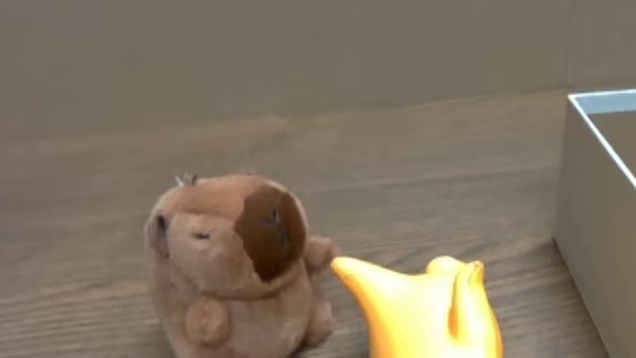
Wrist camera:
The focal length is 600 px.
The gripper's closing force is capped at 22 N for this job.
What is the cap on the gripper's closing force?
The closing force is capped at 22 N.

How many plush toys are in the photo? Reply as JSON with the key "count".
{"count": 1}

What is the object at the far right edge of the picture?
It is a grey, open-topped box, only partly in view.

what depth is the brown plush toy at (240, 282) at
I need it in m.
Depth: 0.262 meters.

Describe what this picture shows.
A brown plush animal and a glossy yellow-orange object sit on a wooden surface, with part of a grey box at the right.

How wide is the brown plush toy at (240, 282), so I know how far to open the claw? I need it in m.
That'd be about 0.089 meters.

